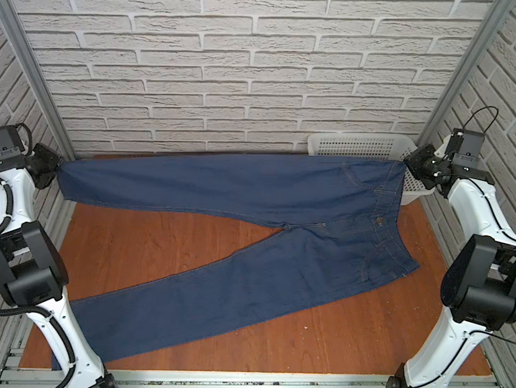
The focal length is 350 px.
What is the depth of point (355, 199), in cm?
101.8
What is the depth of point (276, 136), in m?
1.207
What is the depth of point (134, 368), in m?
0.813
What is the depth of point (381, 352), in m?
0.856
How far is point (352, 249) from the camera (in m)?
1.019
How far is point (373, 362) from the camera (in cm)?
83.8
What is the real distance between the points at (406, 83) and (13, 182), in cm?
106.5
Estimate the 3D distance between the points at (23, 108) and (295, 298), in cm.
90.1
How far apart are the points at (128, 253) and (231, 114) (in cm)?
54.1
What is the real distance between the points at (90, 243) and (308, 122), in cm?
78.0
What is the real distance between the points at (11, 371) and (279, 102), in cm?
101.5
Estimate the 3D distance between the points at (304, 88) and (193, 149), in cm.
42.6
